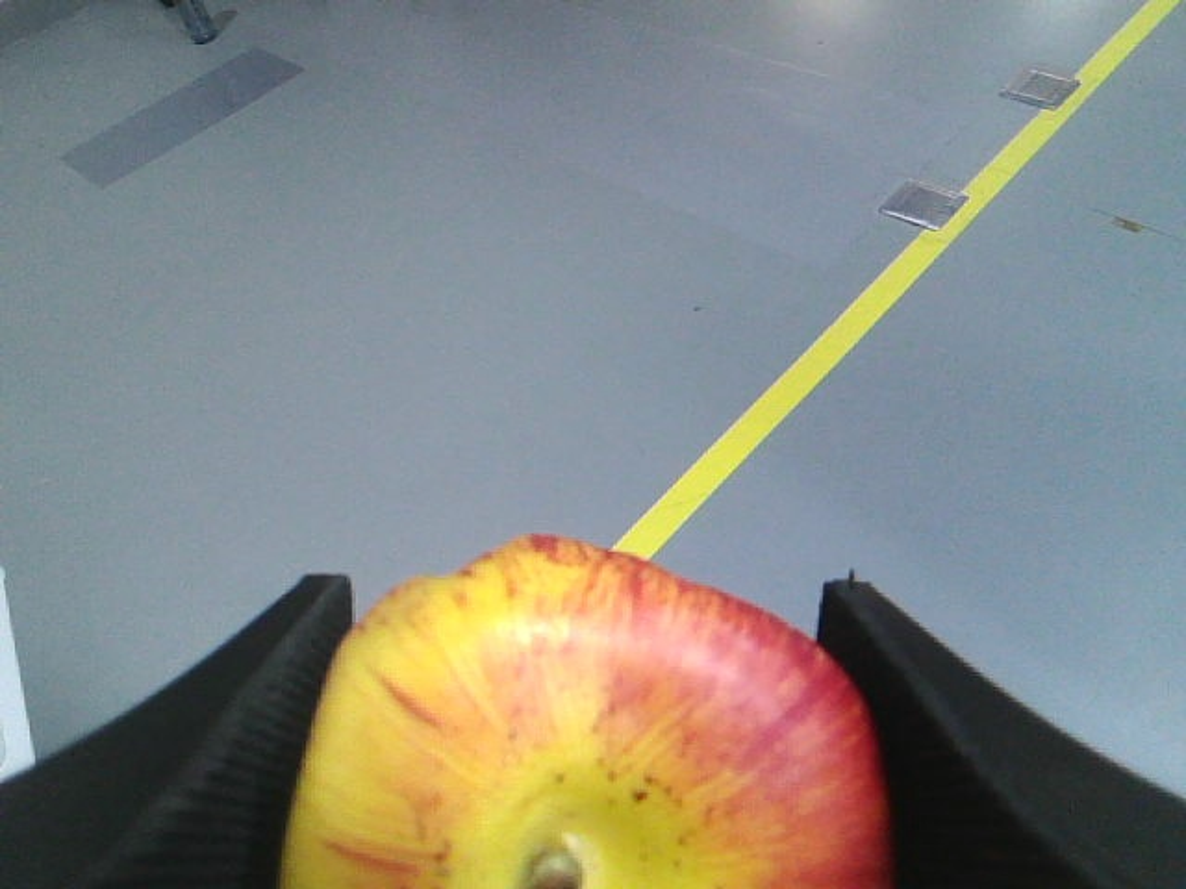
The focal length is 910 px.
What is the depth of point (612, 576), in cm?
10.6
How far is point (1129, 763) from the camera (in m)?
1.01
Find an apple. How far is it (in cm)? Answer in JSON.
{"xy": [562, 713], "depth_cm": 9.6}
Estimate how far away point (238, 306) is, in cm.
177.8
